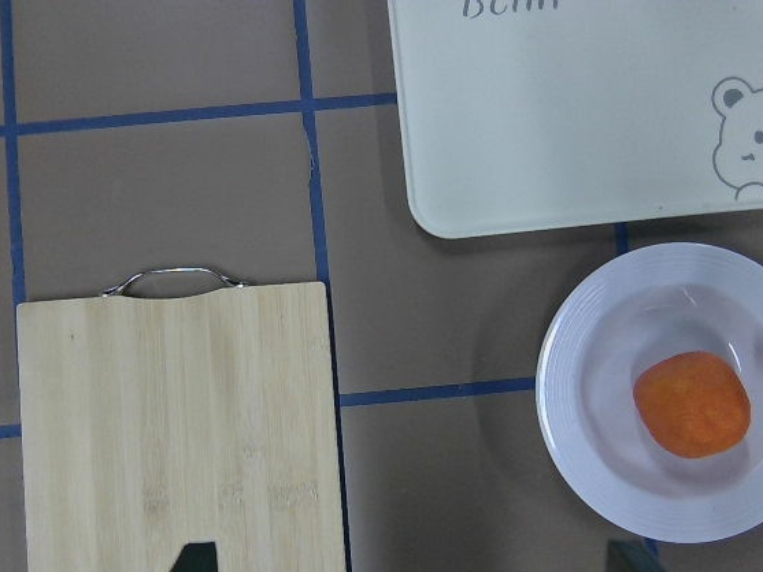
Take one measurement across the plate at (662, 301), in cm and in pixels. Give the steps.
True span ≈ 22.0 cm
Edge pixels: (663, 245), (663, 539)
Apparent span = 539 - 245 = 294 px
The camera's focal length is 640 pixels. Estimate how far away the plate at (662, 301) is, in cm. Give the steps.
Depth = focal length × true span / apparent span = 640 × 22.0 / 294 = 47.9 cm
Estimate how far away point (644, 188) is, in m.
0.51
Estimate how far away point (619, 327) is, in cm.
49.3
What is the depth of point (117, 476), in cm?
48.7
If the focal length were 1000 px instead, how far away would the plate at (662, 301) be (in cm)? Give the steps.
Depth = focal length × true span / apparent span = 1000 × 22.0 / 294 = 74.8 cm
